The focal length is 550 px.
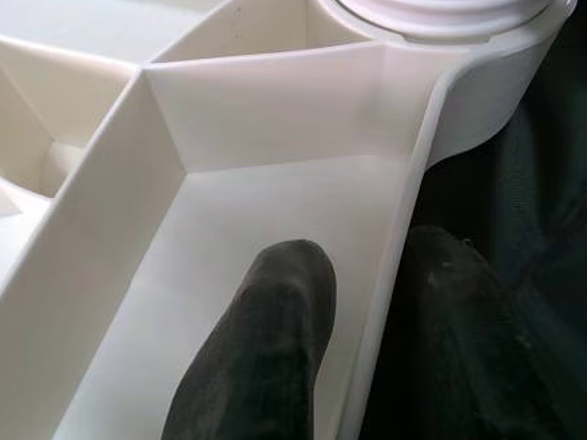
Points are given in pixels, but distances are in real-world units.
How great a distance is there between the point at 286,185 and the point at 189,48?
0.04 metres

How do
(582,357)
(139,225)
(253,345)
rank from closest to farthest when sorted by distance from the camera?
(253,345) < (582,357) < (139,225)

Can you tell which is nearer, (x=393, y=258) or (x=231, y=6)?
(x=393, y=258)

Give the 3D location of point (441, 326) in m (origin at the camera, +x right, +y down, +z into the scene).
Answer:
(0.019, 0.013, 0.068)

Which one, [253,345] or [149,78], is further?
[149,78]

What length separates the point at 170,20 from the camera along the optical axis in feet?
0.59

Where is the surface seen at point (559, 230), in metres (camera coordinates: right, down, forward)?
(0.060, 0.002, 0.121)

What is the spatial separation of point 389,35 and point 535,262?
5.9 cm

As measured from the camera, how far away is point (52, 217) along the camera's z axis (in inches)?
4.10

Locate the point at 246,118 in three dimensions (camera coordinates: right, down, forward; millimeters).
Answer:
(-11, -25, 133)

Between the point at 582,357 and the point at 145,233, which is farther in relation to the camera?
the point at 145,233

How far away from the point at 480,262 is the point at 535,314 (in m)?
0.04

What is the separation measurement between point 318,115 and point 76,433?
87 millimetres

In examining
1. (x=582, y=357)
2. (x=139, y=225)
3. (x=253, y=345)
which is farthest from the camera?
(x=139, y=225)

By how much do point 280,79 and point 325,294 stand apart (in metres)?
0.06

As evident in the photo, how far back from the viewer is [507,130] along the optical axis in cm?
13.3

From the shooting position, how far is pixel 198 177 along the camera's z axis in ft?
0.48

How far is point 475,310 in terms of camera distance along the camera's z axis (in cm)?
6.6

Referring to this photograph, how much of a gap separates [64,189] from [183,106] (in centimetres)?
3.7

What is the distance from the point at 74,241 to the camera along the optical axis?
0.11 metres

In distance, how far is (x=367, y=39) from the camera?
4.74 inches

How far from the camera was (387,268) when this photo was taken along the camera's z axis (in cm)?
8.2

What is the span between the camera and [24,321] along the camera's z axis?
0.329ft
